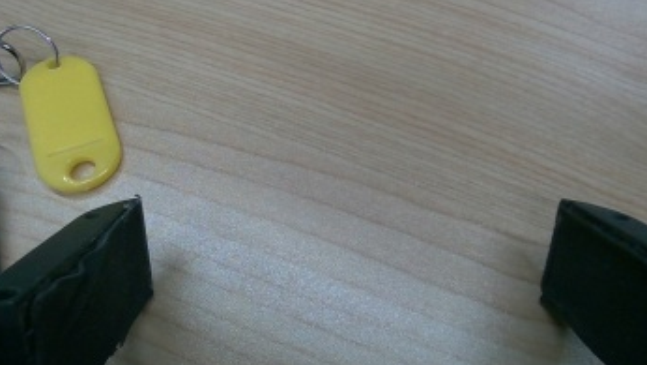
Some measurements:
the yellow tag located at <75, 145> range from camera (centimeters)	11.1
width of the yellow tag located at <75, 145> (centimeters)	2.1
